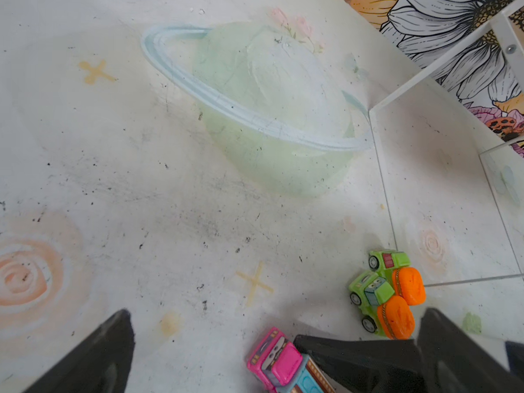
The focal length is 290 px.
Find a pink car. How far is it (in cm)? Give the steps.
Location: (275, 360)
Opposite edges: (264, 385), (302, 359)
Size in the image = sqrt((302 - 264)**2 + (385 - 359)**2) = 46 px
Physical size ~ 2.9 cm
Depth = focal length * physical size / size in the image = 290 * 2.9 / 46 = 18.3 cm
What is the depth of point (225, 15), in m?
0.306
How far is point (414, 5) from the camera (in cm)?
47.8
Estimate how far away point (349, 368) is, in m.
0.186
